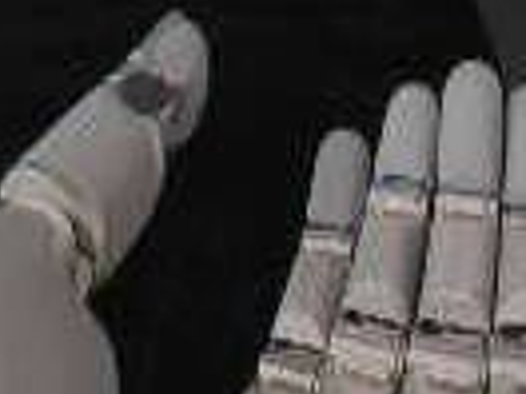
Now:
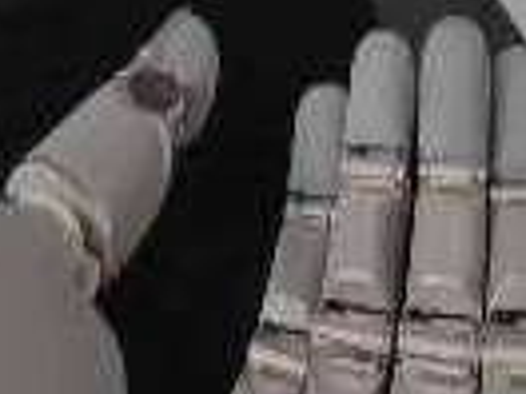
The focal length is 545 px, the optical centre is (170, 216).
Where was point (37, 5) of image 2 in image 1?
out of view
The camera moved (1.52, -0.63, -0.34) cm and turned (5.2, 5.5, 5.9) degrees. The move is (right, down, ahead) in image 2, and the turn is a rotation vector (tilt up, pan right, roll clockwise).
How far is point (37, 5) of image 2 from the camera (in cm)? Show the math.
Same point in image 1: out of view, so can't triangulate
Depth by eye ≈ 111.4 cm
